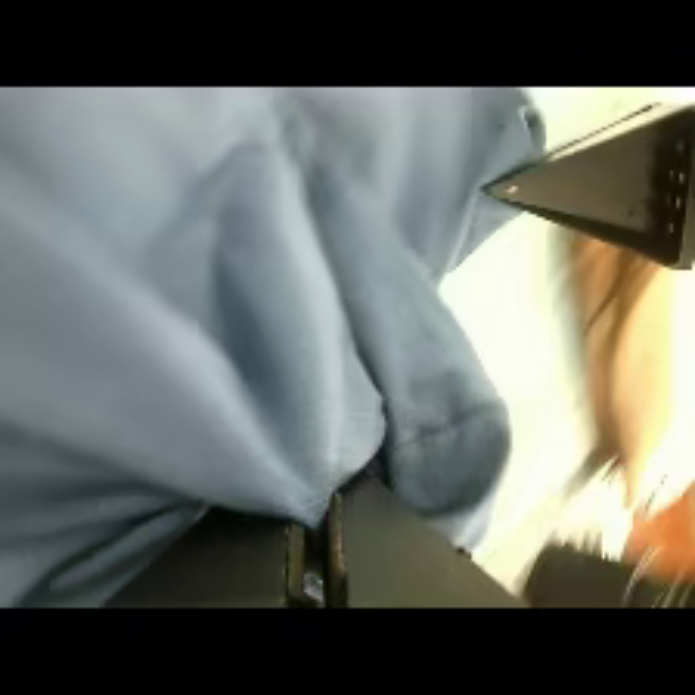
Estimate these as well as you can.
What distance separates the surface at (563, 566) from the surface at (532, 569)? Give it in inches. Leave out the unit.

1.0

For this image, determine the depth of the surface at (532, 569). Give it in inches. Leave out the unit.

23.0

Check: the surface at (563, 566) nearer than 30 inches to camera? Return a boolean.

True

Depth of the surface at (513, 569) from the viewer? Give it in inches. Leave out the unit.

22.0

